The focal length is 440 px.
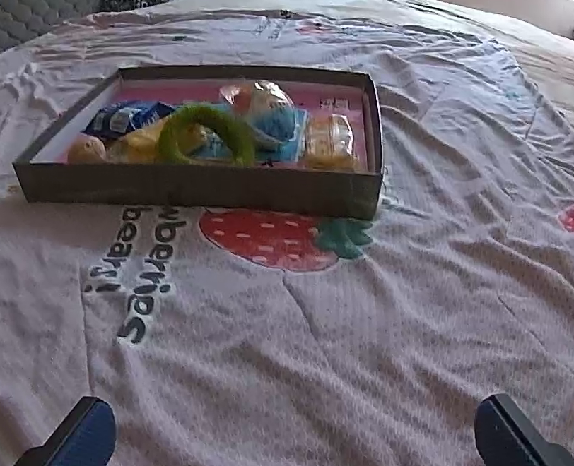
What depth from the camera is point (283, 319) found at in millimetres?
221

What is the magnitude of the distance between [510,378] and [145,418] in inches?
6.97

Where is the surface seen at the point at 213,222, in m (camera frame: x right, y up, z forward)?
(-0.051, 0.007, 0.299)

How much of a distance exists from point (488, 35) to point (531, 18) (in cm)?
194.1

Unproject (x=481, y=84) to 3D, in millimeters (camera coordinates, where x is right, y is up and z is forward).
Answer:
(277, 220, 557)

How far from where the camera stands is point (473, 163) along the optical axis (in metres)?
0.360

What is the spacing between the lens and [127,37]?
2.296ft

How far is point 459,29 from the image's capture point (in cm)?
98.3

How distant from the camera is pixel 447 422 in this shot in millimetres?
171

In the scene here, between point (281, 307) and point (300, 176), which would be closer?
point (281, 307)

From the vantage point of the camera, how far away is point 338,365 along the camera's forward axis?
0.197 m

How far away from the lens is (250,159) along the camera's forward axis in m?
0.337

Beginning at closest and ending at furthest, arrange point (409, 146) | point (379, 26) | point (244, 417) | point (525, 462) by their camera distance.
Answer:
point (525, 462) → point (244, 417) → point (409, 146) → point (379, 26)

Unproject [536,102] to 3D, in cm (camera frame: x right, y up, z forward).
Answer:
(34.9, 19.2, 52.2)

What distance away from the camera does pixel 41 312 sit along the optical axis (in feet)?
0.730

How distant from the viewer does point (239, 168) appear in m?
0.299

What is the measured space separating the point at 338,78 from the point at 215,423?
16.01 inches

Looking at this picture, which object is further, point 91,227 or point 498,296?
point 91,227

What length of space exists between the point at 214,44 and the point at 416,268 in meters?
0.527

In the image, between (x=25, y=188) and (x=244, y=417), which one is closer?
(x=244, y=417)

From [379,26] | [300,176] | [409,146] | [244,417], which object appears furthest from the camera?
[379,26]

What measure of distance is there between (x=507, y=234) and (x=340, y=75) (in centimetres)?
27.4

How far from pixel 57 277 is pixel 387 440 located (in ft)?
0.704
